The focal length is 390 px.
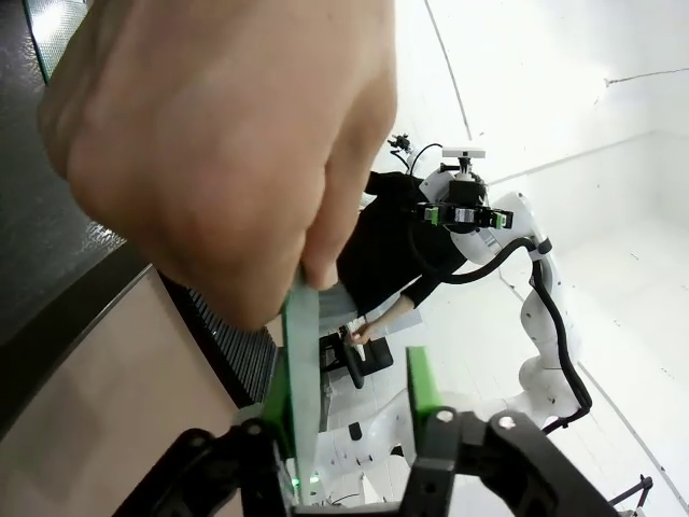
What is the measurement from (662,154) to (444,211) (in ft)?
19.016

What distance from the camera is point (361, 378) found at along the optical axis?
3.216 m

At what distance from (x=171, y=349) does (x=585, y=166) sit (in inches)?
207.51

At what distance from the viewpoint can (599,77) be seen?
3.714 m

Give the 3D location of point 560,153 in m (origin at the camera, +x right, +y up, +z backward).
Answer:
(2.663, 1.371, -4.189)

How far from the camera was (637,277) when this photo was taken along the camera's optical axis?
3833 mm

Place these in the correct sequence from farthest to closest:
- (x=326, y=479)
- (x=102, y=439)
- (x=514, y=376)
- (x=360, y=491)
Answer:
1. (x=514, y=376)
2. (x=360, y=491)
3. (x=326, y=479)
4. (x=102, y=439)

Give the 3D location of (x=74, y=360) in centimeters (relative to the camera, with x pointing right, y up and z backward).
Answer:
(-20.1, -7.1, -23.5)

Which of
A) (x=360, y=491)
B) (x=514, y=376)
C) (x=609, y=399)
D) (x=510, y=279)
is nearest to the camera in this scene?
(x=360, y=491)

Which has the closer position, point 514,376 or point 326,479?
point 326,479

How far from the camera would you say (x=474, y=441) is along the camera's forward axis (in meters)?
0.101

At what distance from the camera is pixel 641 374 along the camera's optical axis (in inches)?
110.93

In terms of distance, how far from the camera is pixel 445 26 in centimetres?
350.5

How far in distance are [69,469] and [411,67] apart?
4.229 m

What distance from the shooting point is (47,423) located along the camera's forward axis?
7.30 inches

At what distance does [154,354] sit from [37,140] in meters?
0.230

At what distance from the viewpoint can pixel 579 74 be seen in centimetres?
372.4

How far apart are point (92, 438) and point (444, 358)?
4.235 metres

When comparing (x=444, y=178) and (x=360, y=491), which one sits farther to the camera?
(x=360, y=491)

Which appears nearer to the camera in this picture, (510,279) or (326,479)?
(326,479)

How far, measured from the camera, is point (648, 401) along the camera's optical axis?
255.8 cm

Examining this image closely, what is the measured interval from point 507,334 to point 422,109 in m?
2.653

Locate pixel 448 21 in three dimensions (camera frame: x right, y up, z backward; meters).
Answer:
(1.094, 2.578, -3.476)
